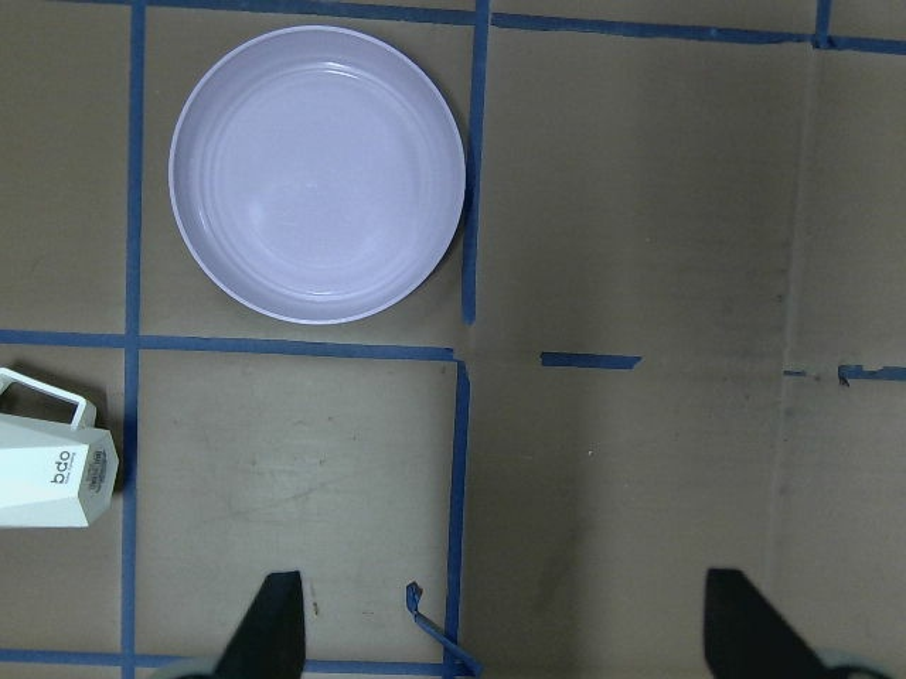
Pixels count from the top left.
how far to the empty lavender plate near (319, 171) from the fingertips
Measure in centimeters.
36.9 centimeters
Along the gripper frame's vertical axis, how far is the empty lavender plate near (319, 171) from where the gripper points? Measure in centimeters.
14.5 centimeters up
